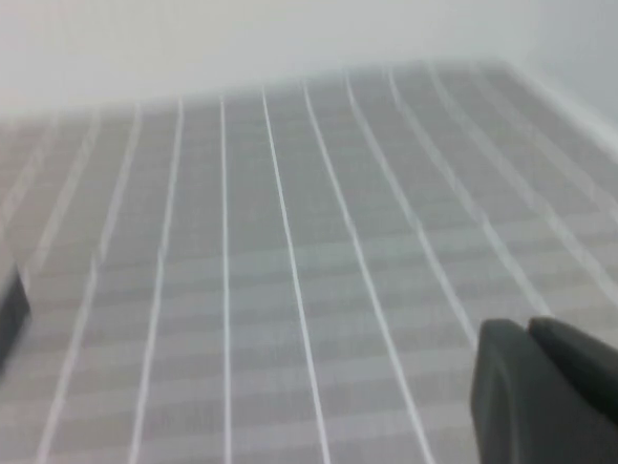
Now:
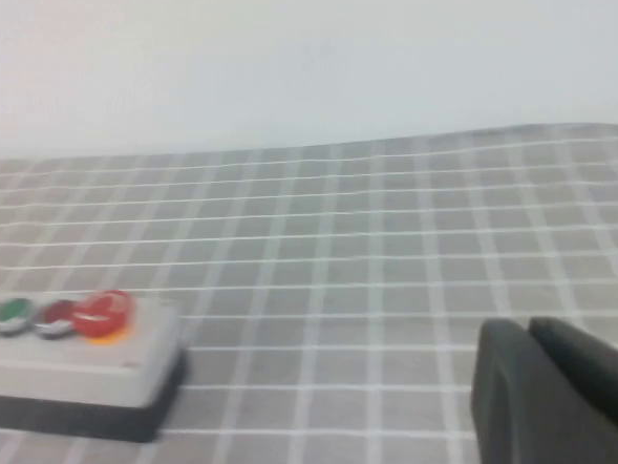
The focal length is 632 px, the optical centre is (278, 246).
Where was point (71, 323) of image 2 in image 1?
out of view
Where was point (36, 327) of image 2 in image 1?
out of view
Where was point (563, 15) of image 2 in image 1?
out of view
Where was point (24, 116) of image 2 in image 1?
out of view
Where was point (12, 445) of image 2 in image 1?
out of view
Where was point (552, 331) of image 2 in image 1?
on the gripper
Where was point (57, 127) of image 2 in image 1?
out of view
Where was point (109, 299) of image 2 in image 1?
out of view
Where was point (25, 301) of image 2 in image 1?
out of view
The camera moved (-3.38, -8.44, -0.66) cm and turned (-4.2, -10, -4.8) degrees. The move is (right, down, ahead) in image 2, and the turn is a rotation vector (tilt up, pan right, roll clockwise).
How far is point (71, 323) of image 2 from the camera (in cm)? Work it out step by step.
Match in image 1: out of view, so can't triangulate
Depth by eye ≈ 39.4 cm
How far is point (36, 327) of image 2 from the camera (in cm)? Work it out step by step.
Match in image 1: out of view, so can't triangulate
Depth by eye ≈ 40.1 cm
